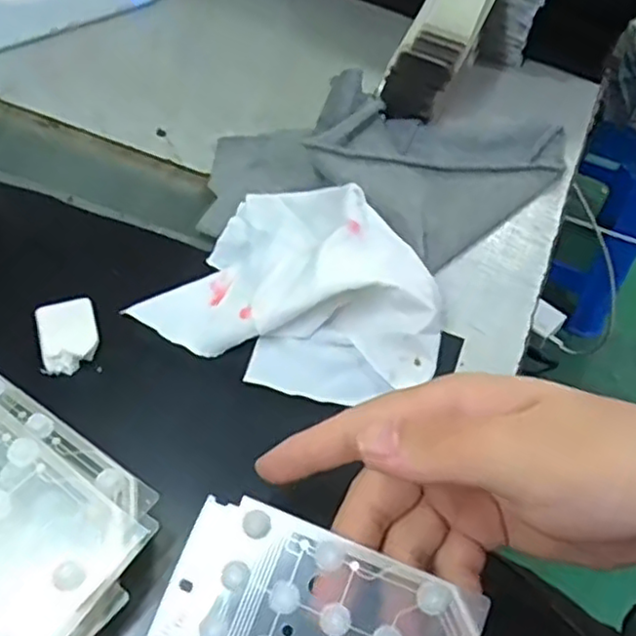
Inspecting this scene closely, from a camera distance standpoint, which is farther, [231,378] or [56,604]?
[231,378]

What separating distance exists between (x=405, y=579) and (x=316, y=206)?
0.191m

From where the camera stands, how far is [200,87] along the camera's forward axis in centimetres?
45.1

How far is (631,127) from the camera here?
1164 mm

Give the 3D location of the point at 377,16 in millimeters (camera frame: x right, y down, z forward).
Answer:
(44, -227, 506)

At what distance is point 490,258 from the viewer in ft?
1.231

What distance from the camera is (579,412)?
21.8cm

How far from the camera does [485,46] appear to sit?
48.4 cm

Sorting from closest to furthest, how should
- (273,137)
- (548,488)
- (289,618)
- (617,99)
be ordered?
(548,488)
(289,618)
(273,137)
(617,99)

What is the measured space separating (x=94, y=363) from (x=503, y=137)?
277 millimetres

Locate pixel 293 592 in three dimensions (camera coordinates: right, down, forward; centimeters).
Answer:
(-0.9, 9.6, 23.5)

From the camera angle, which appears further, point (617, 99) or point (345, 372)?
point (617, 99)

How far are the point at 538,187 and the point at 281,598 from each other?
0.939 feet

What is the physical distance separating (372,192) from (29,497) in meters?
0.225

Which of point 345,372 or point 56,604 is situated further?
point 345,372

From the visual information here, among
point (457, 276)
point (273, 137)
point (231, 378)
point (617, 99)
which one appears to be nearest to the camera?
point (231, 378)

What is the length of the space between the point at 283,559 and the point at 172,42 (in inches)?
14.78

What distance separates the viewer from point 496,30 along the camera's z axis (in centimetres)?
47.2

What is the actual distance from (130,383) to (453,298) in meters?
0.170

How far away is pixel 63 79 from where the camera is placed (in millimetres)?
439

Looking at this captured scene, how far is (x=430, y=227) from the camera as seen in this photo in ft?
1.210

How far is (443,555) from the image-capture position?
254mm

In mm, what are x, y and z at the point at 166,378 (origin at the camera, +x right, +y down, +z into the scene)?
(-70, 28, 310)
